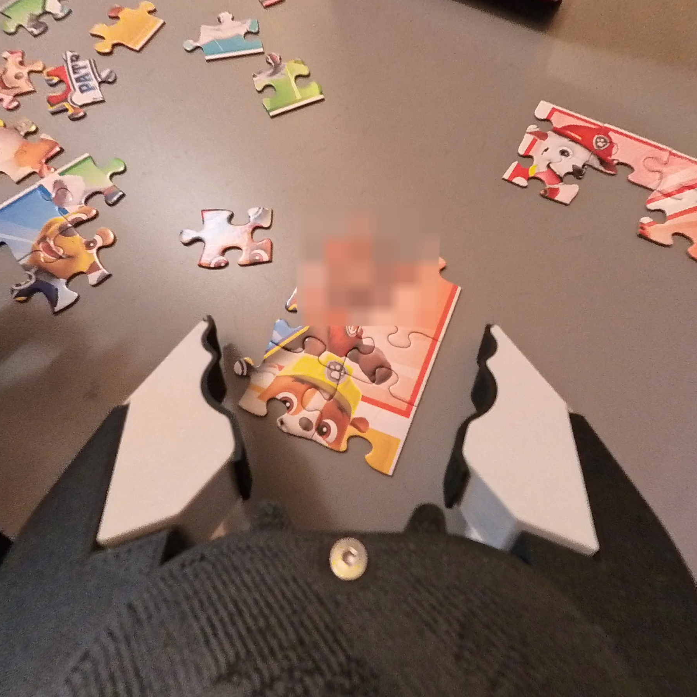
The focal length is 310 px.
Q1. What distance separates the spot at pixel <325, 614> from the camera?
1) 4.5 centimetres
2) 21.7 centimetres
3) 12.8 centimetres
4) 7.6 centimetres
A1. 1

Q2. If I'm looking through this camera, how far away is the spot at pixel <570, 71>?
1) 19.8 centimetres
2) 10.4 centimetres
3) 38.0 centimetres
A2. 1

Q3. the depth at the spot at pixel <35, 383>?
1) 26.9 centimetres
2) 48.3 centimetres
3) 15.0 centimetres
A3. 3

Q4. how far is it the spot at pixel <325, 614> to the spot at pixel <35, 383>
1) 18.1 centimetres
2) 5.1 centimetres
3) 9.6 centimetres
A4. 1

